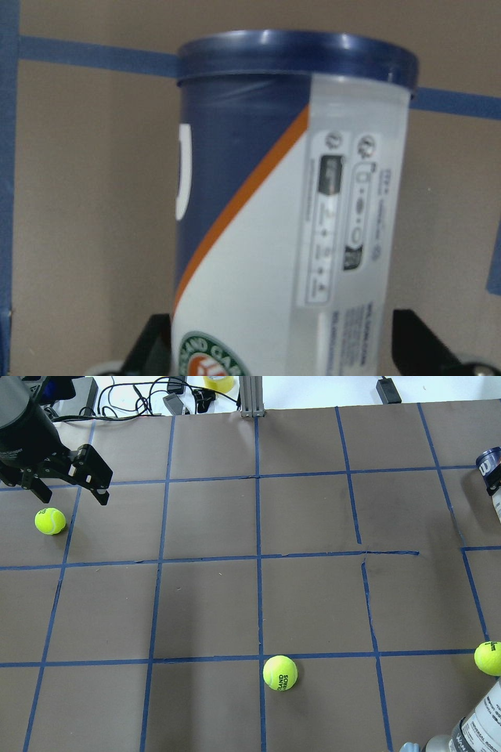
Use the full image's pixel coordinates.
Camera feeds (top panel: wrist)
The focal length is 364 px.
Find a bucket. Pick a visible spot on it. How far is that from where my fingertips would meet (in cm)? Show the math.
Where the fingertips would meet: at (278, 320), depth ≈ 16.0 cm
Bucket: at (297, 172), depth ≈ 9.0 cm
Forward = object depth − fingertip depth = 9.0 − 16.0 = -7.0 cm
Right of the fingertips ≈ -0.1 cm
Down from the fingertips ≈ -6.2 cm
Straight-line distance = √(forward² + right² + down²) = √((-7.0)² + (-0.1)² + (-6.2)²) = 9.4 cm
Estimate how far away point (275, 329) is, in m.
0.096
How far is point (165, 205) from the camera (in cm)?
16.6
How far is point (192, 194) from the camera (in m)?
0.103
